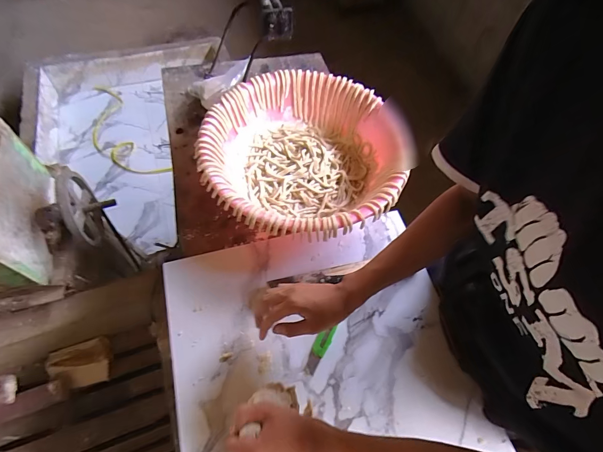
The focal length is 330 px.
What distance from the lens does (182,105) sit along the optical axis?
0.863m

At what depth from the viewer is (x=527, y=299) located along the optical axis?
29.9 centimetres

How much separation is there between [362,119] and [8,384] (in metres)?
0.921

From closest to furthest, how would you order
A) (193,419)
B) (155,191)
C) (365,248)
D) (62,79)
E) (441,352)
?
(193,419)
(441,352)
(365,248)
(155,191)
(62,79)

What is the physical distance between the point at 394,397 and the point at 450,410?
9.2 centimetres

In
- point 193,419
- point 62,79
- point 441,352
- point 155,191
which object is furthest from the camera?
point 62,79

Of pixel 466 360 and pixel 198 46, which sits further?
pixel 198 46

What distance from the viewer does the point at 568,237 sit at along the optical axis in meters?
0.242

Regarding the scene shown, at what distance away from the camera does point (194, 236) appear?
0.672 m

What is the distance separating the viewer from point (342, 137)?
0.804 m

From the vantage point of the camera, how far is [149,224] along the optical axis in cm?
159.6

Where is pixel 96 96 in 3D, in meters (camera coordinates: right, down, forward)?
(-1.283, -0.807, 2.036)

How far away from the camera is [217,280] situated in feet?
2.035

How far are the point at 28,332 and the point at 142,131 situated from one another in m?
1.445

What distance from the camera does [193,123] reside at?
836 mm

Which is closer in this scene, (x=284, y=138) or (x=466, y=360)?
(x=466, y=360)

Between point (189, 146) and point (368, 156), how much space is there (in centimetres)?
42.9

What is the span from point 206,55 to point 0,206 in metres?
1.847

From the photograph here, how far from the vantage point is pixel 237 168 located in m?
0.751

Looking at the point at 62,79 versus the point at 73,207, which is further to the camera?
the point at 62,79

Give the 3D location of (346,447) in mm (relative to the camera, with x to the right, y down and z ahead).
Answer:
(55, 269, 396)

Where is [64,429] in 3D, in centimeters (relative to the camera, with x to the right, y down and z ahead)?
(-59.1, 50.8, 81.3)

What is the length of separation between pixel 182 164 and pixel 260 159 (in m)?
0.182
